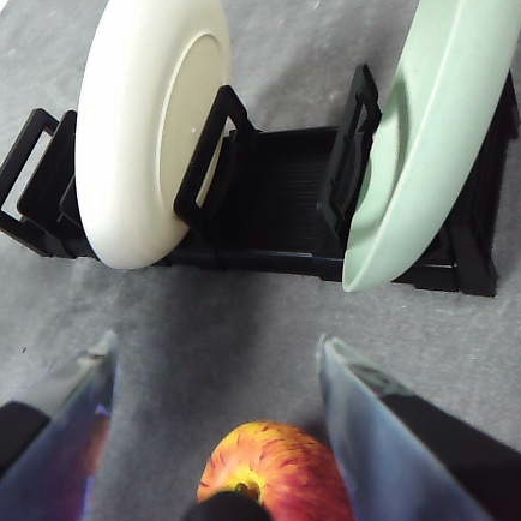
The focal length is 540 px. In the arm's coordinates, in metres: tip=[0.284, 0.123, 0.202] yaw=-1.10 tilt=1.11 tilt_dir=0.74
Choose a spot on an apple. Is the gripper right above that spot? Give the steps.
Apple: at (275, 481)
Going straight down, the gripper lands at: (399, 515)
Offset right in the image: about -0.039 m
Offset up in the image: about 0.005 m
Image right, in the arm's axes = (cos(yaw), sin(yaw)) = (cos(-1.10), sin(-1.10)) = (0.454, -0.891)
Image up, in the arm's axes = (-sin(yaw), cos(yaw)) = (0.891, 0.454)
Move = offset right * image right + offset up * image up = -0.039 * (0.454, -0.891) + 0.005 * (0.891, 0.454) = (-0.013, 0.037) m
Goal = tip + move = (0.284, 0.123) + (-0.013, 0.037) = (0.271, 0.160) m
Length of the move = sqrt((-0.013)^2 + 0.037^2) = 0.039 m
Lined up (within 0.02 m)? 0.039 >= 0.02, so no
